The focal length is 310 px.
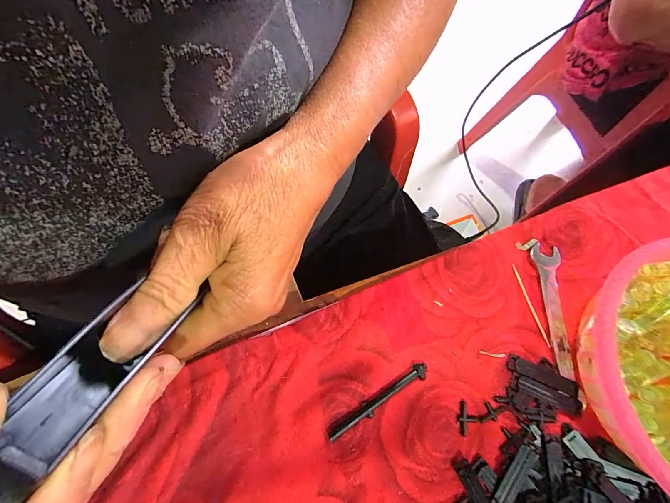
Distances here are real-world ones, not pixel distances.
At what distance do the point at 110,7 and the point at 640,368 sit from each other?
0.337 metres

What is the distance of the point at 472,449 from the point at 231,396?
0.164m

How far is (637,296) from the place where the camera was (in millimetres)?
213

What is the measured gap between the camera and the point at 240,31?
117 mm

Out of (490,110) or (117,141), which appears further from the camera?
(490,110)

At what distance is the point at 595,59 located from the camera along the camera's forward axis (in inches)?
17.71

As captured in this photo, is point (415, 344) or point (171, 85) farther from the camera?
point (415, 344)

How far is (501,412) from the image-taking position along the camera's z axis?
8.44 inches

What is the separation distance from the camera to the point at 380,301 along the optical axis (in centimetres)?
23.6

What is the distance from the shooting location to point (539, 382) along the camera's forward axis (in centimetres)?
21.7

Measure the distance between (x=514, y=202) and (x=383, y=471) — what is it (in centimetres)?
77.2

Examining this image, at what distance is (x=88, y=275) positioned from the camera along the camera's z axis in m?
0.301

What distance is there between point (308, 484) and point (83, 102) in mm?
227

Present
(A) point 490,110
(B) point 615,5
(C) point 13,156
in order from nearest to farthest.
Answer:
(C) point 13,156 < (B) point 615,5 < (A) point 490,110

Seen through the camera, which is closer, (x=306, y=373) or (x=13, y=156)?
(x=13, y=156)

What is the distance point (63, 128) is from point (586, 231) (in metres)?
0.336

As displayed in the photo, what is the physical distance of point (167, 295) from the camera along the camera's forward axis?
0.428ft

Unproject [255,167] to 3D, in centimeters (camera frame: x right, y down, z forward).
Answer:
(-3.6, -3.8, 14.4)

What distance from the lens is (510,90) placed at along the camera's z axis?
694mm

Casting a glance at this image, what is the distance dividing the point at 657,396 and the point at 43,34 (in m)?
0.350

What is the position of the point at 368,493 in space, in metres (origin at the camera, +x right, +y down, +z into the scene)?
(0.021, 0.152, 0.197)

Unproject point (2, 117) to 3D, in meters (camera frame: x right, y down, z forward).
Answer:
(-0.118, -0.047, 0.111)

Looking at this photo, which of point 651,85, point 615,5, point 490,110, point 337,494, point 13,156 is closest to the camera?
point 13,156
